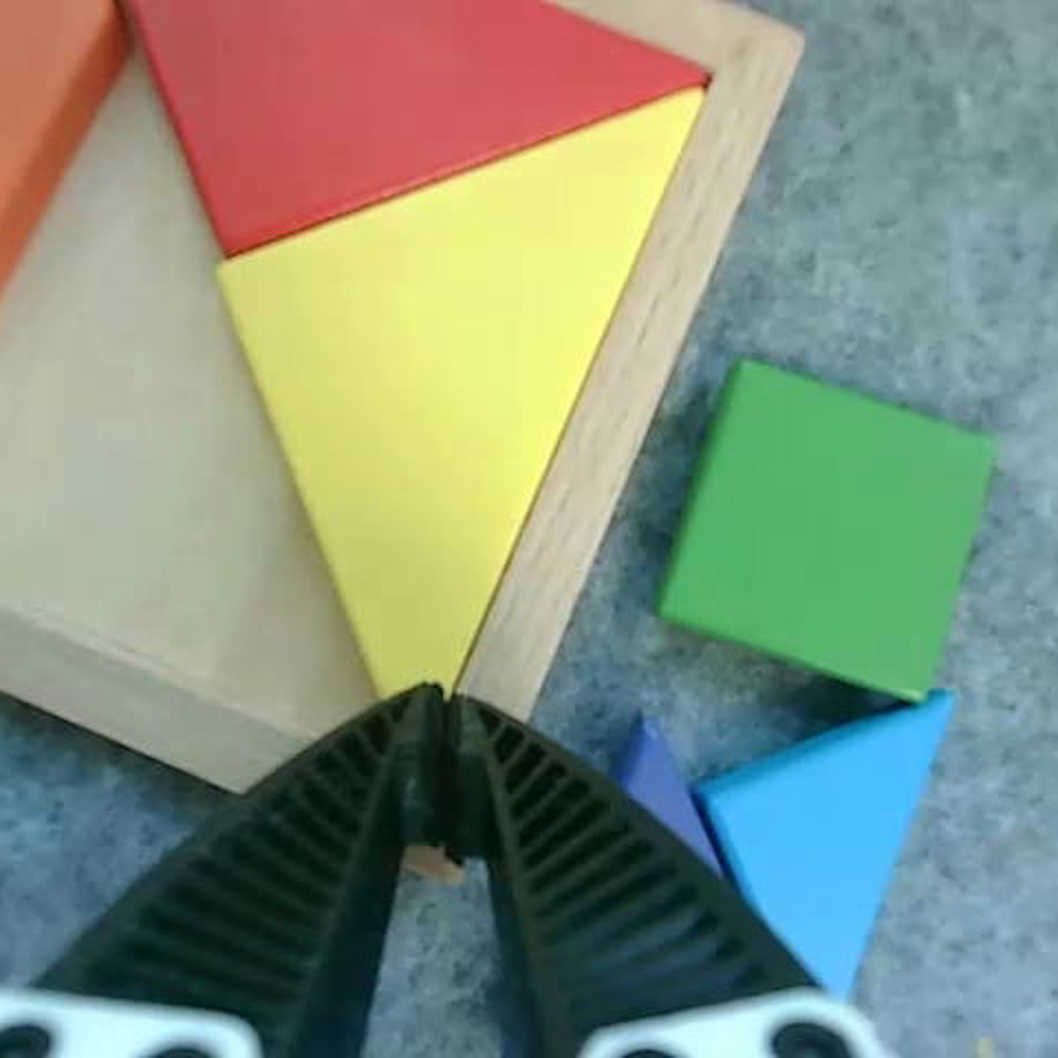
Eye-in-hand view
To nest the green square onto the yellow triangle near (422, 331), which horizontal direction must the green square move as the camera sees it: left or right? left
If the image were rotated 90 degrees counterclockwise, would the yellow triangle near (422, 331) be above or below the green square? below
